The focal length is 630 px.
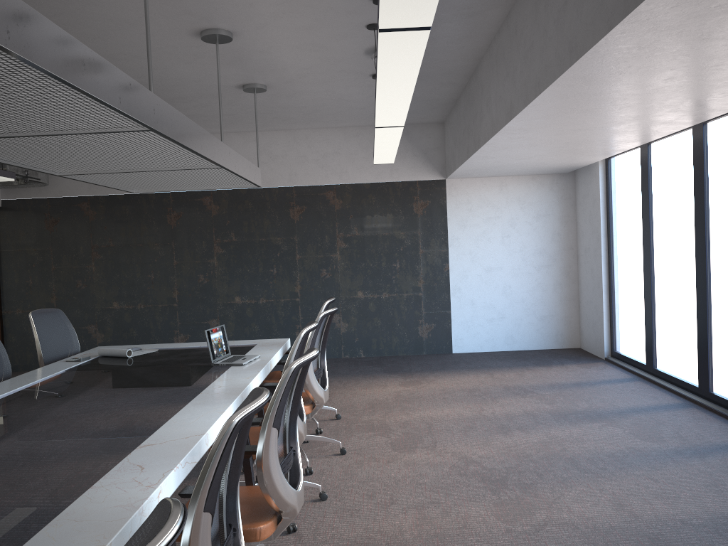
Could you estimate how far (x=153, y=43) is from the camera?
16.9 feet

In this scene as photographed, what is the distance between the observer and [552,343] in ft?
30.2

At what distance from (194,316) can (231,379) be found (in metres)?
5.20

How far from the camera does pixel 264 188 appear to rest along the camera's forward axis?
30.1 feet

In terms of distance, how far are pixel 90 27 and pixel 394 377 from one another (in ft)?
16.3

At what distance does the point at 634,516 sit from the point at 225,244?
6.88 metres

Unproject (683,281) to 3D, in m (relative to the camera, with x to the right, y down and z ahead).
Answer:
(3.17, 0.09, 6.25)

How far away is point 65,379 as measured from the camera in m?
4.57

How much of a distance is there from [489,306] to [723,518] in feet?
18.8

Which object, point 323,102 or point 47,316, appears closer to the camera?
point 47,316

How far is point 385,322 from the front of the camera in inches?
363

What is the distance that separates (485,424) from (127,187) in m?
4.14

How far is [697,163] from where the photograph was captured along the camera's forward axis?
5859 millimetres

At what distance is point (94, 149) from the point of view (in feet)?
13.3

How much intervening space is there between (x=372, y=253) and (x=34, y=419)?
6.13 metres

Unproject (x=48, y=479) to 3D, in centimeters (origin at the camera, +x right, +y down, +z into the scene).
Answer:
(-125, 82, 250)

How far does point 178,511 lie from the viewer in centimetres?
111

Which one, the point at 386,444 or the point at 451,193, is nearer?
the point at 386,444

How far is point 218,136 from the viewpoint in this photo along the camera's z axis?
914 cm

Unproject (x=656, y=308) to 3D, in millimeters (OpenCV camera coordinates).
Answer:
(3192, 384, 6880)

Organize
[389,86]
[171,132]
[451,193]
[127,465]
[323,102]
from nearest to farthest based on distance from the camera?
[127,465], [389,86], [171,132], [323,102], [451,193]

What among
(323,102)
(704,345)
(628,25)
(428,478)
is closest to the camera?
(628,25)

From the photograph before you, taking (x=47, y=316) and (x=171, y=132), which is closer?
(x=171, y=132)
